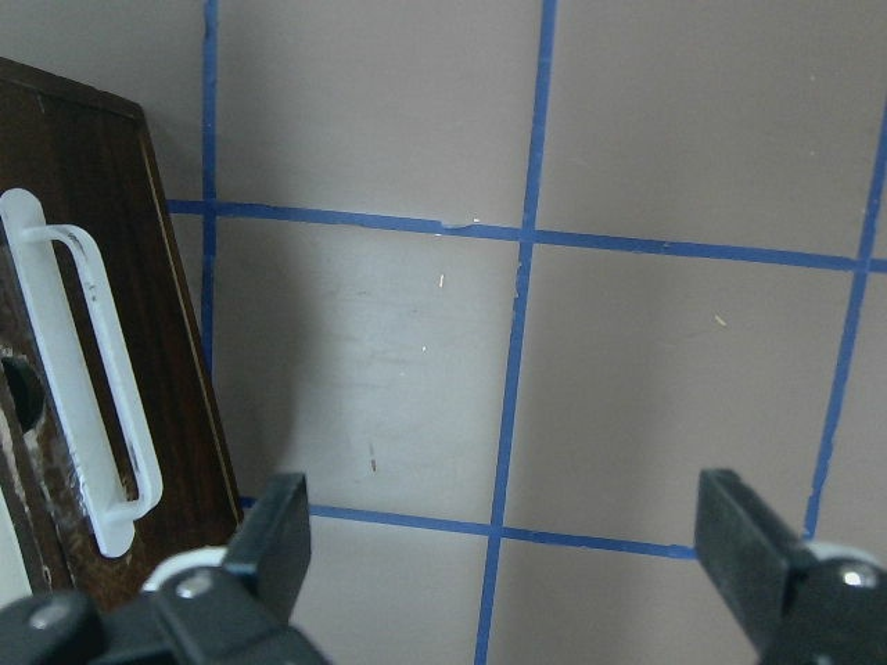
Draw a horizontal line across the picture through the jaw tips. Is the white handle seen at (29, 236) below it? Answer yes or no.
no
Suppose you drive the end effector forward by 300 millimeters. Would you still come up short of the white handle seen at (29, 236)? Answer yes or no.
no
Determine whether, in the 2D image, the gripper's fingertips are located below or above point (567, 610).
above
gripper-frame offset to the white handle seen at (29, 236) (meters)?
0.228 meters left, then 0.050 meters up, then 0.173 meters forward
